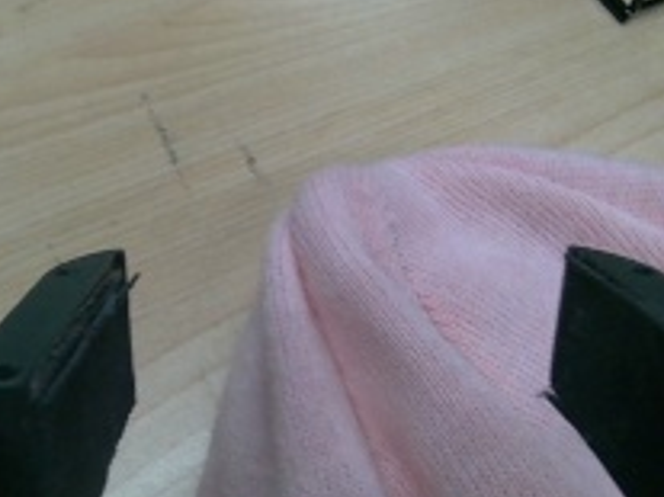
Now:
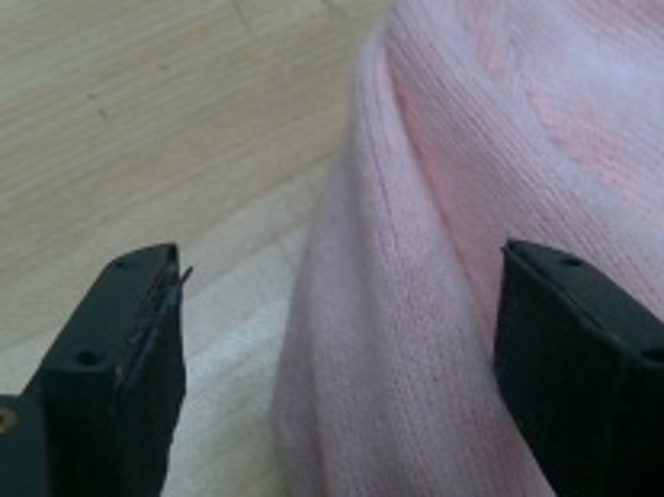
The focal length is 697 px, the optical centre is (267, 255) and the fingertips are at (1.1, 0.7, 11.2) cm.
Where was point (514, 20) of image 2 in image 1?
[393, 209]
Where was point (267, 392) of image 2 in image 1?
out of view
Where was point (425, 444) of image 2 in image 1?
out of view
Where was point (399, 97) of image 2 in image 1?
[300, 270]
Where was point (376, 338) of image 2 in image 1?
[275, 471]
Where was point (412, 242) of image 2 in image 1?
[306, 391]
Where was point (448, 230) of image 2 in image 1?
[341, 377]
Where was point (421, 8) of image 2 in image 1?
[317, 199]
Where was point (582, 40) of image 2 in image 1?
[451, 223]
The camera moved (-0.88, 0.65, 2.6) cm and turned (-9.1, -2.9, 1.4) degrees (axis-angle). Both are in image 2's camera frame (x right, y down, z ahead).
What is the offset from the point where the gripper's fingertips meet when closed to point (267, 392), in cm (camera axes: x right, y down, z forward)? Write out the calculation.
Same point in image 1: out of view, so can't triangulate
Depth ≈ 14.6 cm
Right of the camera = (x − centre x) × depth ÷ focal length = (267 − 267) × 14.6 ÷ 697 = 0.0 cm
Down from the camera = (y − centre y) × depth ÷ focal length = (392 − 255) × 14.6 ÷ 697 = 2.9 cm
Offset = (right, down, depth) − fingertips = (0.0, 2.9, 14.6) − (1.1, 0.7, 11.2) = (-1.1, 2.2, 3.4) cm
Between the fingers? no
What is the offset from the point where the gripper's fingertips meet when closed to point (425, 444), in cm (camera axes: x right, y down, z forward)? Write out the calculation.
Same point in image 1: out of view, so can't triangulate
Depth ≈ 11.8 cm
Right of the camera = (x − centre x) × depth ÷ focal length = (425 − 267) × 11.8 ÷ 697 = 2.7 cm
Down from the camera = (y − centre y) × depth ÷ focal length = (444 − 255) × 11.8 ÷ 697 = 3.2 cm
Offset = (right, down, depth) − fingertips = (2.7, 3.2, 11.8) − (1.1, 0.7, 11.2) = (1.6, 2.5, 0.6) cm
Between the fingers? no
